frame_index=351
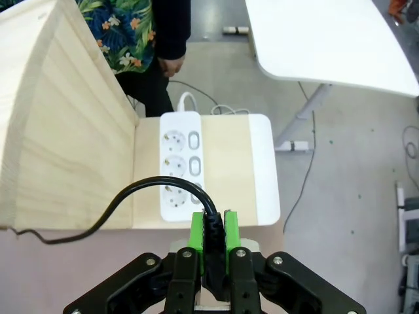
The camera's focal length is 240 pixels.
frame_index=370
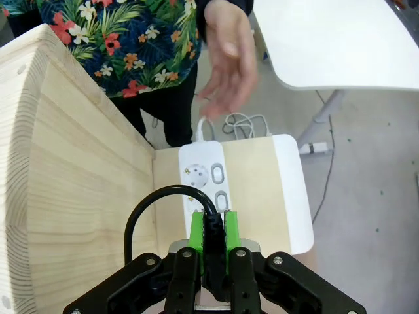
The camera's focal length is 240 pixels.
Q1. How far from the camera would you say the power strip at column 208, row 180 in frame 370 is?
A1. 34.3 cm

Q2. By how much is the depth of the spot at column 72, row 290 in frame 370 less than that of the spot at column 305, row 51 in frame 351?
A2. 43.0 cm

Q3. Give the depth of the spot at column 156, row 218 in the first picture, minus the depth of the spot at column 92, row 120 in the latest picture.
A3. 17.4 cm

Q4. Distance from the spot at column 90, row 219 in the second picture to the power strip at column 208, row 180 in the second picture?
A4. 19.2 cm

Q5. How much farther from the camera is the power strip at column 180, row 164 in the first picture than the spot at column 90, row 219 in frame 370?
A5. 18.3 cm

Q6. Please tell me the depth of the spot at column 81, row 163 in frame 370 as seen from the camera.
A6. 17.7 cm

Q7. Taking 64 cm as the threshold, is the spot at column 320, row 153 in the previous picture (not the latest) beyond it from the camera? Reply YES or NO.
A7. YES

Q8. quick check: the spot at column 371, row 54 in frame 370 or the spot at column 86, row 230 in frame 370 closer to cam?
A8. the spot at column 86, row 230 in frame 370

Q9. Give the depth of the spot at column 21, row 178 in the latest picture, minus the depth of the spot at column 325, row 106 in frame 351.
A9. -143.4 cm

